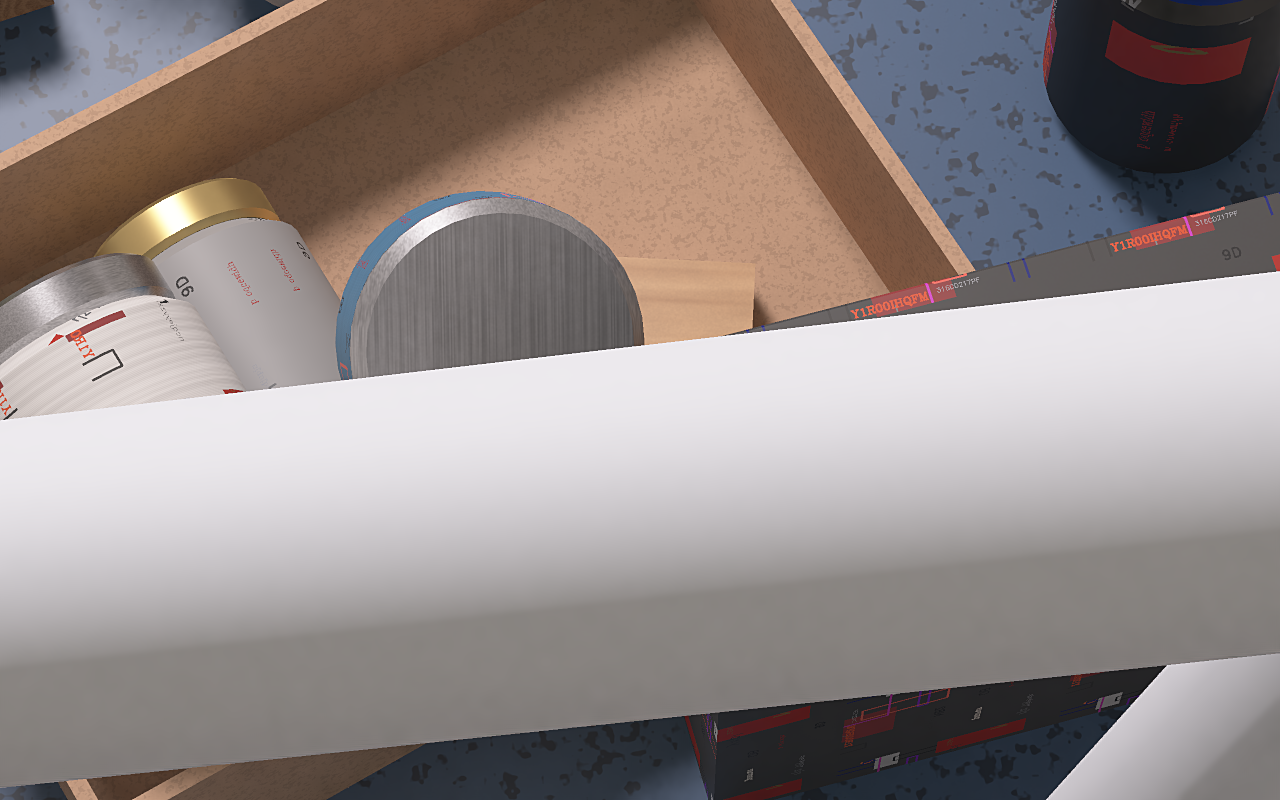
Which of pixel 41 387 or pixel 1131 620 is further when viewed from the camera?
pixel 41 387

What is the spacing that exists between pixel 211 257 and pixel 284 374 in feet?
0.143

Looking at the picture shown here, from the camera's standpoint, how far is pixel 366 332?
3.802ft

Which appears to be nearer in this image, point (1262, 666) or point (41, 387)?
point (1262, 666)

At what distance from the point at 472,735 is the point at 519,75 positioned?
0.624m

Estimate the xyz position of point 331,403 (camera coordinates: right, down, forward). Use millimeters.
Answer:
(-52, 1, 700)

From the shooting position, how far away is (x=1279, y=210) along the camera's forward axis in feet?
3.455

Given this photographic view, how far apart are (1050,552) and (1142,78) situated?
588mm

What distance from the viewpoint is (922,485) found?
671 mm

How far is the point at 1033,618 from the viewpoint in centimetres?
67.6

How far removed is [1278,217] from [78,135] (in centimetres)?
37.4

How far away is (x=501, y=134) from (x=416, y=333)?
0.514 ft

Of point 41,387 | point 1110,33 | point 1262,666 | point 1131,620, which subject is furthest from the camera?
point 1110,33

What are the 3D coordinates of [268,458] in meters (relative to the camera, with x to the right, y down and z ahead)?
(-0.062, 0.010, 0.691)

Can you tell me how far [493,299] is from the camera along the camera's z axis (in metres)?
1.166

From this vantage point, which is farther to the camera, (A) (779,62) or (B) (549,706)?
(A) (779,62)

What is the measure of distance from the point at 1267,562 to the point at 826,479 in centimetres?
7.2

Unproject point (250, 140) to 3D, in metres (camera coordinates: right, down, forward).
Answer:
(-0.122, -0.081, 1.291)

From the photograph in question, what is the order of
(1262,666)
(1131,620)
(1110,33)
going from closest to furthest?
(1131,620), (1262,666), (1110,33)

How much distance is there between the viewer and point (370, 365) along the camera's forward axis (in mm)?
1160

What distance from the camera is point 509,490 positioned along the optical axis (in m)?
0.681

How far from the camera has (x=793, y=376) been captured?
26.94 inches

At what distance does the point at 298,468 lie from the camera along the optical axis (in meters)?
0.688
